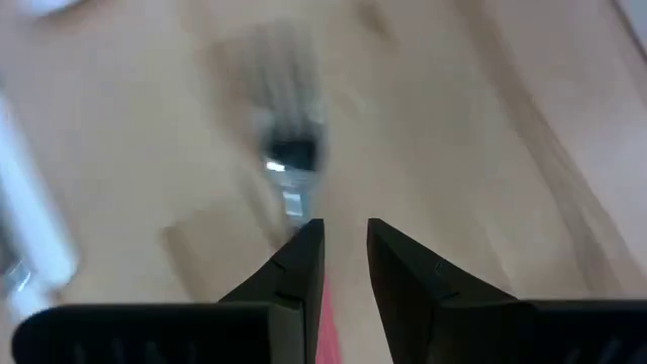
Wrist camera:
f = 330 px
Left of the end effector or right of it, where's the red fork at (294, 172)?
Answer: left
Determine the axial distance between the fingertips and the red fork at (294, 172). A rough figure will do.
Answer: 4 cm
